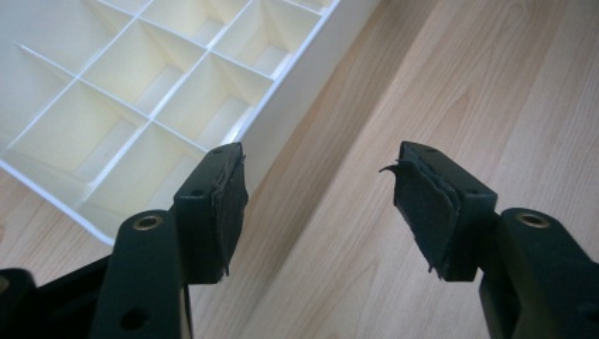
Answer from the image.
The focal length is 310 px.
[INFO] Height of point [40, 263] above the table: 0 millimetres.
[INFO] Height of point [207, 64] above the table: 44 millimetres.
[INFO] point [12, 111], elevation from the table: 24 millimetres.
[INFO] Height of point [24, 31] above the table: 46 millimetres.
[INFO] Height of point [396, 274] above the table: 0 millimetres.
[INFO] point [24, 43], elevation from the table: 43 millimetres.
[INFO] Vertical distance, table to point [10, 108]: 26 millimetres.
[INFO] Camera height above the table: 198 millimetres.
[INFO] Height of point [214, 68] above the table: 37 millimetres.
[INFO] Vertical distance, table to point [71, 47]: 22 millimetres.
